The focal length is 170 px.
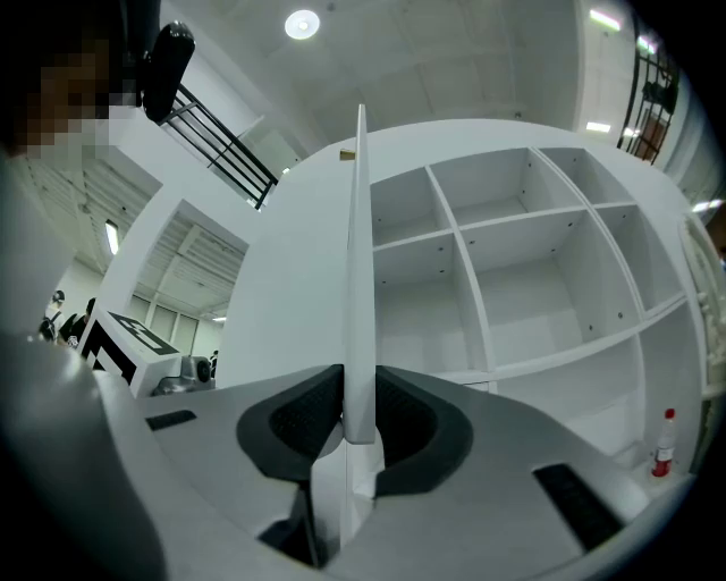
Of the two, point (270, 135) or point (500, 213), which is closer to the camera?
point (500, 213)

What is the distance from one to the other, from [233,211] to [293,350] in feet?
5.049

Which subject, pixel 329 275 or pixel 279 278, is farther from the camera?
pixel 279 278

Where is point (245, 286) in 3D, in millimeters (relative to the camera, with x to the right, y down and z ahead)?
(-913, 10, 1202)

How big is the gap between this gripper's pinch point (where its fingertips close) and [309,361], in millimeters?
661

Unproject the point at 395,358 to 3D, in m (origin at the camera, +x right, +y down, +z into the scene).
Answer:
(0.110, 0.238, 0.529)

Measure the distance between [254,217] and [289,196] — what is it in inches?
18.55

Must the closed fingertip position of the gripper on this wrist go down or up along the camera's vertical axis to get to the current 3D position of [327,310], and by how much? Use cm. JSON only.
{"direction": "down", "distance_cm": 5.7}

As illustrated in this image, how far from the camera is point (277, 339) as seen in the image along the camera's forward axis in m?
0.805

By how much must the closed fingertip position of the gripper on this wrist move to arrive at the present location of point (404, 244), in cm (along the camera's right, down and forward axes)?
(11.6, -15.7, 31.5)

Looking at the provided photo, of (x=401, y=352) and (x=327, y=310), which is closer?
(x=401, y=352)

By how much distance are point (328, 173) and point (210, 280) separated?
112.40 inches

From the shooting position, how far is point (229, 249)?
1.771 meters

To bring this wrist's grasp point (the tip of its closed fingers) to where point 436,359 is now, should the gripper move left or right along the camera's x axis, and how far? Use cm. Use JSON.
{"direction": "right", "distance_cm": 23.5}

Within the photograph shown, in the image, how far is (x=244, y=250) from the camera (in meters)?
1.594

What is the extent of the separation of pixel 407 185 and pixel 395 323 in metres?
0.508

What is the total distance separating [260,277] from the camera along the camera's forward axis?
1.135 metres

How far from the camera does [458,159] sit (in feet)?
1.507

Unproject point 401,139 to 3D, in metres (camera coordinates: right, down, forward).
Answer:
(0.329, -1.220, 1.154)

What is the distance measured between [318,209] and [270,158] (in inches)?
138.49

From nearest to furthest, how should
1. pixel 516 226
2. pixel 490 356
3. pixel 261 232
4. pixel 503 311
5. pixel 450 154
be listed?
pixel 490 356 < pixel 516 226 < pixel 503 311 < pixel 450 154 < pixel 261 232

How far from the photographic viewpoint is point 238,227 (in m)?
1.430

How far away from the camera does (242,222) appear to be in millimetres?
1468

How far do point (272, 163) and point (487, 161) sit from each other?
4.466 m

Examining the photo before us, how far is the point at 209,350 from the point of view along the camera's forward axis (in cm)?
424.9

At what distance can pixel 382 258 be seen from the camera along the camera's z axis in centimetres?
47.6

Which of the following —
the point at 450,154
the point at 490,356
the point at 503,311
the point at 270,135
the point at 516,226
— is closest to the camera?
the point at 490,356
